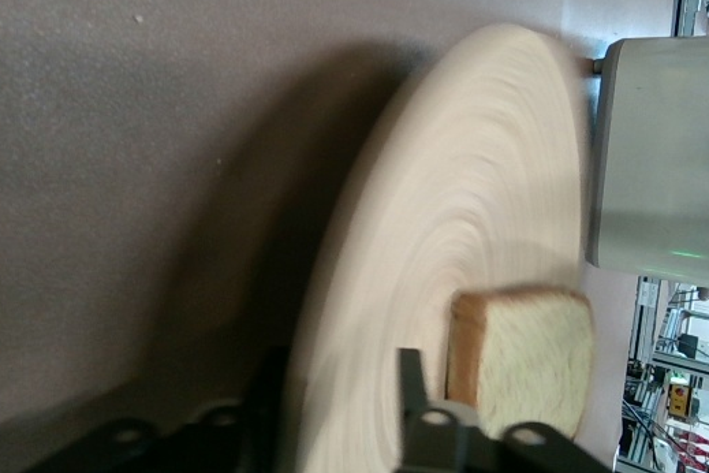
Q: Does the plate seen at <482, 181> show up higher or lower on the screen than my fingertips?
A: higher
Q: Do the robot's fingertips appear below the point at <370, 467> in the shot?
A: no
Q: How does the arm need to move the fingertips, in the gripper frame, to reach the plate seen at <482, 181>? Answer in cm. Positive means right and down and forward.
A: (6.1, -6.2, 9.8)
